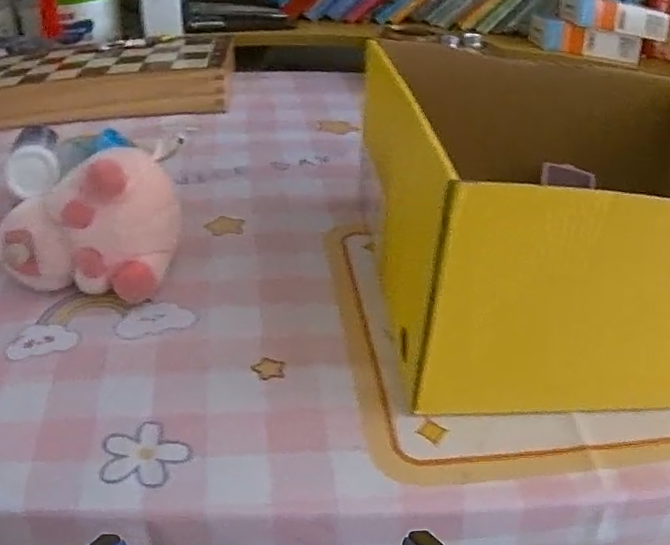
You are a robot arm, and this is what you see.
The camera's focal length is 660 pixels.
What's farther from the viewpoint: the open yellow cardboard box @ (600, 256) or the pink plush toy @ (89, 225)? pink plush toy
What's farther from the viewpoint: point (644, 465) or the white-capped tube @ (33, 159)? white-capped tube @ (33, 159)
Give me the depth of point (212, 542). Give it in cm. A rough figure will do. 25
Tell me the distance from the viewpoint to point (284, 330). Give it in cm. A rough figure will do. 34
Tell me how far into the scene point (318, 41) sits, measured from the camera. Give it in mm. 753
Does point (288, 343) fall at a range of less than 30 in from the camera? yep
